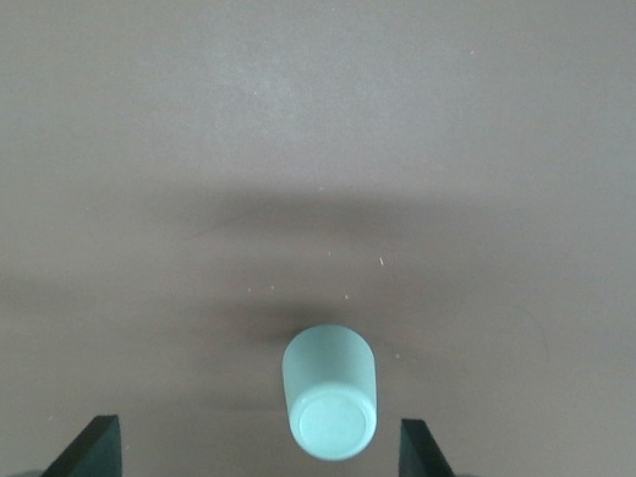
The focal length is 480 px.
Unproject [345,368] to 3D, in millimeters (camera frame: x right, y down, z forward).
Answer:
(19, 90, 323)

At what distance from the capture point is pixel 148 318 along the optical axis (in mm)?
372

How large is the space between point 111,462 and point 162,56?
28.2 centimetres

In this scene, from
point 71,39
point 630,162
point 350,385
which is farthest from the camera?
point 630,162

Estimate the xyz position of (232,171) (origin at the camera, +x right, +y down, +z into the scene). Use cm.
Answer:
(-6.3, -4.9, 35.1)

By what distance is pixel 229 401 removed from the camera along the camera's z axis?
38.7cm

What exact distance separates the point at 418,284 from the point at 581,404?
0.174 meters

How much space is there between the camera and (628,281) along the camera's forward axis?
1.226 feet

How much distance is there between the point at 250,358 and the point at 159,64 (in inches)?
9.21

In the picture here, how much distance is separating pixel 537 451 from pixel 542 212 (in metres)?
0.206

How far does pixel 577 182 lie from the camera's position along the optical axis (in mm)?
358

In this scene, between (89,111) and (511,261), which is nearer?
(89,111)

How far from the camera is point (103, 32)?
33.1 centimetres

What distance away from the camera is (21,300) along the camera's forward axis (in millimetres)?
366

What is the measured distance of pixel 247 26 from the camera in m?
0.333

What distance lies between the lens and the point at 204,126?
0.345 m

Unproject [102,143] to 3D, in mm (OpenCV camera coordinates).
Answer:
(-160, -70, 345)

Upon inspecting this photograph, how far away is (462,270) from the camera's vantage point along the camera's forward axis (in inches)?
14.54

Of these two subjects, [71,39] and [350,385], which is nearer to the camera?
[350,385]

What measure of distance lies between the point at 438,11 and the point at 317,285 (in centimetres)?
21.3

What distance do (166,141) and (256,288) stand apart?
0.129m

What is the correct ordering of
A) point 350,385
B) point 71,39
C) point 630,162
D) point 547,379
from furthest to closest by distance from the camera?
point 547,379, point 630,162, point 71,39, point 350,385

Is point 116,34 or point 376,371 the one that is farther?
point 376,371
